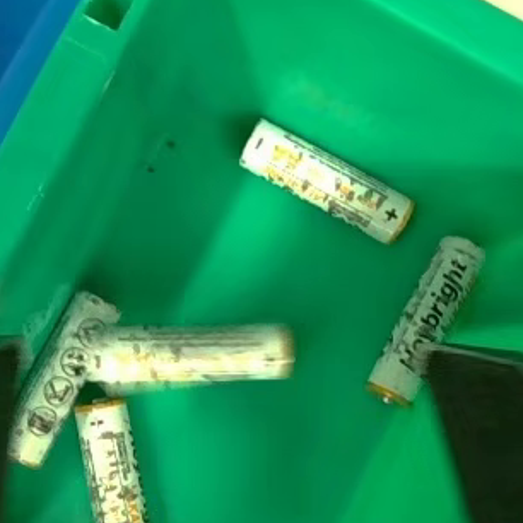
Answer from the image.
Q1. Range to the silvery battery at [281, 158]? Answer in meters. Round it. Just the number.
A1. 0.18

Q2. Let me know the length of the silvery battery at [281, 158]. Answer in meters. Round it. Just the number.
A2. 0.05

